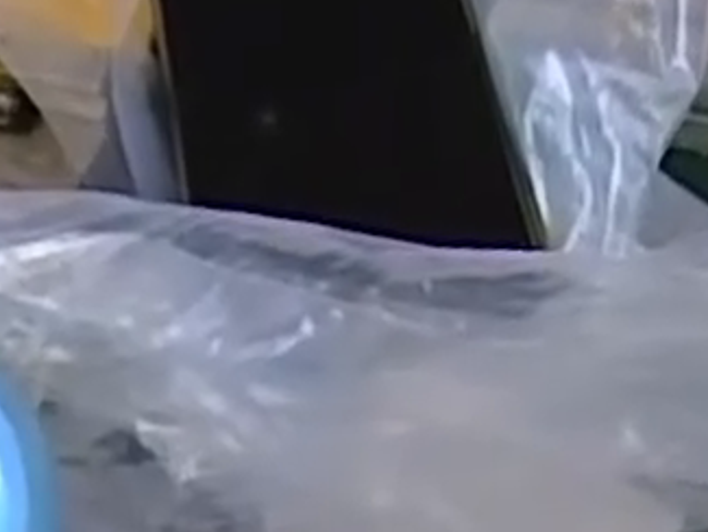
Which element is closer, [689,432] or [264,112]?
[689,432]

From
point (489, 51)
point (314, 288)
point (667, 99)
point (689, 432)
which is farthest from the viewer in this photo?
point (489, 51)

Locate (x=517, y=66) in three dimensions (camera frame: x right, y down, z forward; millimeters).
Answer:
(38, -47, 389)

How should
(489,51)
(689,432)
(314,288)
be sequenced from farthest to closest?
(489,51) > (689,432) > (314,288)

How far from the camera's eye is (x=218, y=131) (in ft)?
1.243

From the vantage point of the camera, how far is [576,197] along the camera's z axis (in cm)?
37.0

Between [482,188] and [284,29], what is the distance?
62 millimetres

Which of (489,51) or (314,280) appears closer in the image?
(314,280)

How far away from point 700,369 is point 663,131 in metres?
0.087

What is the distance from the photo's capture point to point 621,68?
0.367 meters

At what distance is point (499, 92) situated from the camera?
392 mm

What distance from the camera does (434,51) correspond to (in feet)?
1.300

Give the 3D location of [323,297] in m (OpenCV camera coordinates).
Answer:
(-0.005, 0.005, 0.262)

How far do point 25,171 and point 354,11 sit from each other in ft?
0.287

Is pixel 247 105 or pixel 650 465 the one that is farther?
pixel 247 105

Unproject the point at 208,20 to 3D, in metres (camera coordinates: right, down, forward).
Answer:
(-0.035, -0.059, 0.393)

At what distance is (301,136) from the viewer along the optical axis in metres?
0.377

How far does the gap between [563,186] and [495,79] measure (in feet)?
0.118

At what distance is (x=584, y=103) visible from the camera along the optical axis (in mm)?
368

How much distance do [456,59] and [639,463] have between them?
0.450 ft

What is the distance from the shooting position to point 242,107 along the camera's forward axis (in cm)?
38.1

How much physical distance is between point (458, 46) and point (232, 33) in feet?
0.179

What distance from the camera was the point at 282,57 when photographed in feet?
1.273
